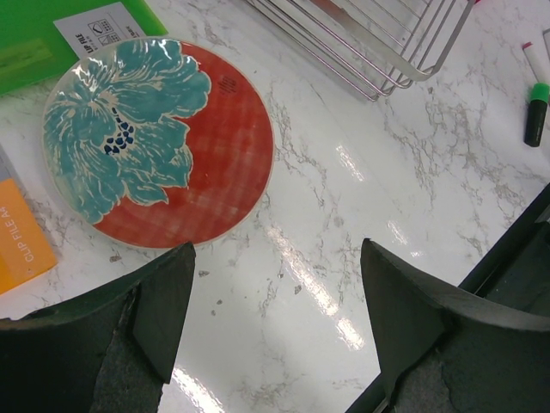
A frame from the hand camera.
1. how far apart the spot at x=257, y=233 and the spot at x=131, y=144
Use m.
0.157 metres
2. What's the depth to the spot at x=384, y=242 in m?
0.415 metres
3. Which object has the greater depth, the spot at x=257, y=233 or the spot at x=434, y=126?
the spot at x=434, y=126
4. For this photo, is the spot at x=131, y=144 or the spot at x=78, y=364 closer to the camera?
the spot at x=78, y=364
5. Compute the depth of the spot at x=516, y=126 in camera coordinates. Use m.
0.519 metres
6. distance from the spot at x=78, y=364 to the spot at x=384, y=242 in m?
0.389 metres
